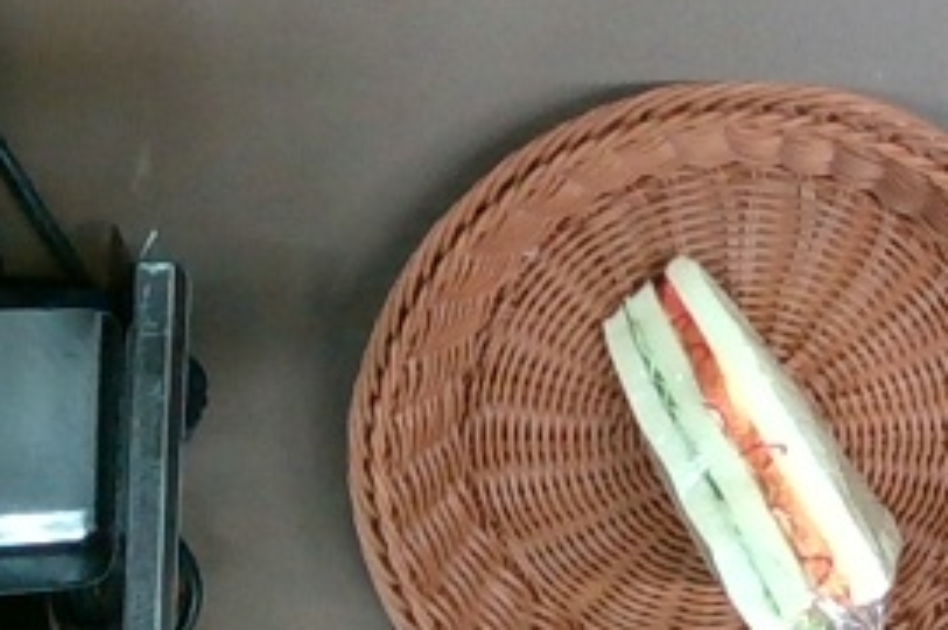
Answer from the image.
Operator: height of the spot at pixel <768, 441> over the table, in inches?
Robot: 3.5 inches
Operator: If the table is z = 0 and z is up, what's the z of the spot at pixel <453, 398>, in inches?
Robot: 0.8 inches
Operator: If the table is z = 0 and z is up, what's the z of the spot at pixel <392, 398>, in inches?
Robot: 2.2 inches
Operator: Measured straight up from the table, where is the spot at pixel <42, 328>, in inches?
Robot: 2.7 inches
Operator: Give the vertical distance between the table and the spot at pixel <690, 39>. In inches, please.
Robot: 0.0 inches
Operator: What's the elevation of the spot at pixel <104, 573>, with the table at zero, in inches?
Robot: 2.9 inches
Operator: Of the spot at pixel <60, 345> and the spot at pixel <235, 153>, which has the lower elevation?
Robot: The spot at pixel <235, 153>
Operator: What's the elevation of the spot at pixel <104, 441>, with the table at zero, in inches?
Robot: 2.8 inches
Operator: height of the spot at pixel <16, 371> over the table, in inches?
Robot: 2.8 inches
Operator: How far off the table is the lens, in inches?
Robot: 21.0 inches
